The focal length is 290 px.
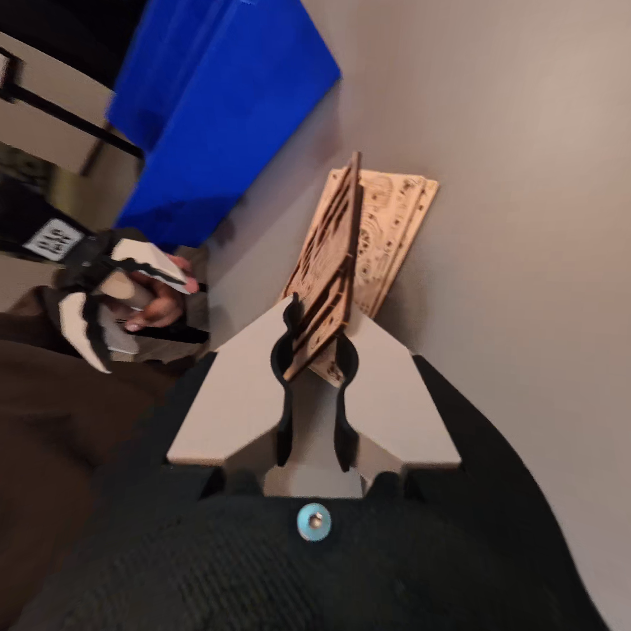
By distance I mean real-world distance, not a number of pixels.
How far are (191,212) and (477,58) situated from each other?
0.295m

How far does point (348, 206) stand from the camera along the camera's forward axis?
120 millimetres

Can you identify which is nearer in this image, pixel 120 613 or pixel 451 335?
pixel 120 613

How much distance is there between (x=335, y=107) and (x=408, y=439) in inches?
11.95

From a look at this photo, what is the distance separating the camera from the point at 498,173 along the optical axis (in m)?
0.180

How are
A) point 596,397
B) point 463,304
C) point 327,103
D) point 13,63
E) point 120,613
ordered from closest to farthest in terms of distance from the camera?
point 120,613 < point 596,397 < point 463,304 < point 327,103 < point 13,63

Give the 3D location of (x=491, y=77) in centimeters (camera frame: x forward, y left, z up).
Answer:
(19.0, -11.3, 15.3)

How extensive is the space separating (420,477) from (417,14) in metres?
0.323

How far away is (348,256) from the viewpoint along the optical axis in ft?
0.350

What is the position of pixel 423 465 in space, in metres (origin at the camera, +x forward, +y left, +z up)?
(0.062, -0.024, -0.033)

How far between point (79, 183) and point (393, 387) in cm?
564.7

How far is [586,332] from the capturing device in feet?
0.470

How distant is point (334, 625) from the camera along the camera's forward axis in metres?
0.038

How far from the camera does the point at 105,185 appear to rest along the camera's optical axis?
3524 mm

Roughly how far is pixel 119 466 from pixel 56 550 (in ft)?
1.285

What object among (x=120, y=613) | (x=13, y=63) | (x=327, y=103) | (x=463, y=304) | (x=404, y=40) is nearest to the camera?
(x=120, y=613)

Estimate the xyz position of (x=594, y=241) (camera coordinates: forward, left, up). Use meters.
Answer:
(0.147, -0.141, 0.037)

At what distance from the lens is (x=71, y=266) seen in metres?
0.280

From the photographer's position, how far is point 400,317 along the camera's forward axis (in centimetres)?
20.6

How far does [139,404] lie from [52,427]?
3.76 inches

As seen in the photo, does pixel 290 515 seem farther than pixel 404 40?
No

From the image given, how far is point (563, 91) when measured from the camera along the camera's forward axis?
0.165 metres

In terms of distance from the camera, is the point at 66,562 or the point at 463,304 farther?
the point at 463,304
